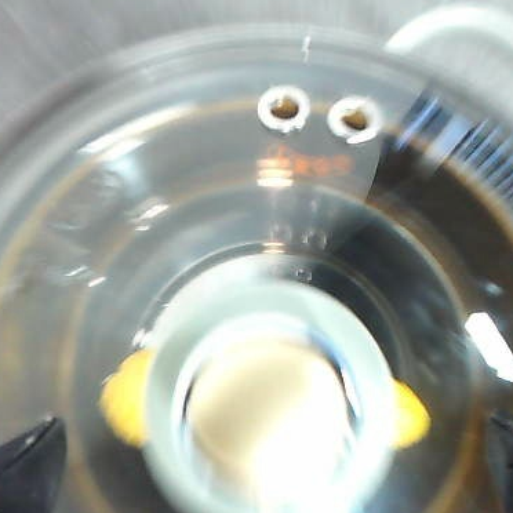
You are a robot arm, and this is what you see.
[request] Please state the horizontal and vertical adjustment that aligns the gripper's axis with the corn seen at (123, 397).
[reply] It's 6.4 centimeters left and 5.4 centimeters down in the gripper's frame.
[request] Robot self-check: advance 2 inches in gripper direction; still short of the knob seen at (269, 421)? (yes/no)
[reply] No
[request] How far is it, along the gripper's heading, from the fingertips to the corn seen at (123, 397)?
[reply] 11.7 centimeters or so.
